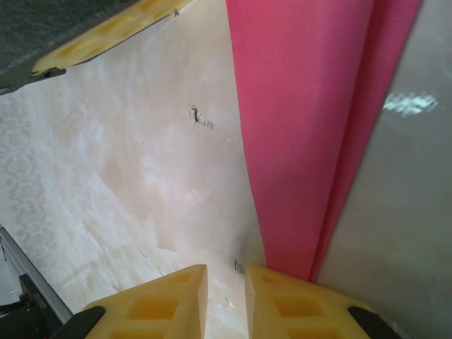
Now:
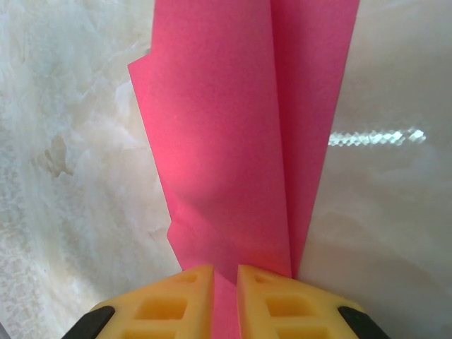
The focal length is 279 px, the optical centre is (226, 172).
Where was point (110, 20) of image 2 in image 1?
out of view
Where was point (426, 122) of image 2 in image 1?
out of view
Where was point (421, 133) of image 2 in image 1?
out of view
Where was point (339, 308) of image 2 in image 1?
on the gripper
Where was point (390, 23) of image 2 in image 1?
out of view
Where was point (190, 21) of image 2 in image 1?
out of view
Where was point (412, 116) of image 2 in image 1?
out of view
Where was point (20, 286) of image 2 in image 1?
[26, 179]
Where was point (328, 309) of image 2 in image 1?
on the gripper
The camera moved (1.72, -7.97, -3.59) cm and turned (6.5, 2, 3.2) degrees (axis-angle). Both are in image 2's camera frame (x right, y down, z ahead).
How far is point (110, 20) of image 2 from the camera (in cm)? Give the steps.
Same point in image 1: out of view, so can't triangulate
Estimated depth ≈ 12.1 cm
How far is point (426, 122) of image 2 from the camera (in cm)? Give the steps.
Same point in image 1: out of view, so can't triangulate
Estimated depth ≈ 5.7 cm
